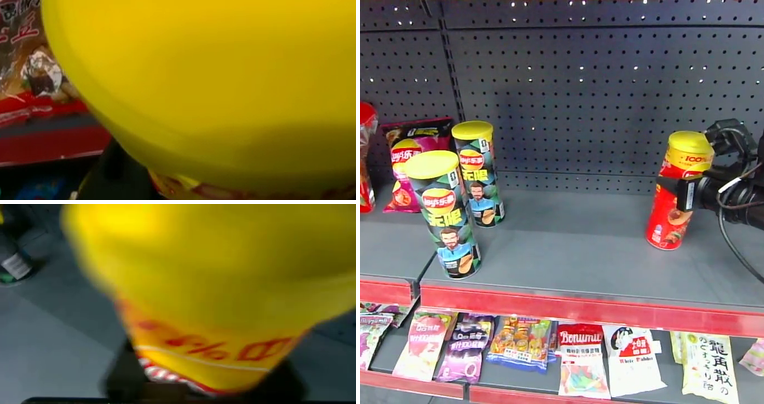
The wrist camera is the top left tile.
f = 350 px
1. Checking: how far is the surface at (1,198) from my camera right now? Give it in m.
0.993
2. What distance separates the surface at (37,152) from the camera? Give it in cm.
49.4
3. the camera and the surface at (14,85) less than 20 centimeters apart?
no
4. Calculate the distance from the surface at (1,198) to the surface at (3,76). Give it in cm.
59.8
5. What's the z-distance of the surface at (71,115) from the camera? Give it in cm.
48.9
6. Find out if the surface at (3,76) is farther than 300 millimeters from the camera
yes
